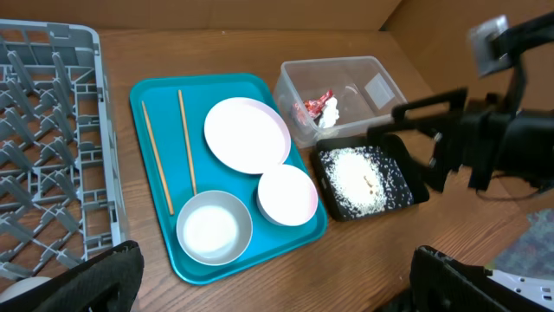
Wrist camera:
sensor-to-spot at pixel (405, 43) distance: 101.5 centimeters
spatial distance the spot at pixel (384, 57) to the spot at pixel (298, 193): 67.2 centimeters
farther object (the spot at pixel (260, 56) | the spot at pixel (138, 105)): The spot at pixel (260, 56)
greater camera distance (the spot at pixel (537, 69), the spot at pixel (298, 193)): The spot at pixel (537, 69)
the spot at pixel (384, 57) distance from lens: 96.6 centimeters
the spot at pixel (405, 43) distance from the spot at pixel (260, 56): 59.5 centimeters
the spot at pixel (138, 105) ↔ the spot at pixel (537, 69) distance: 96.9 centimeters
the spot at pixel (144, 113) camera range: 53.7 centimeters
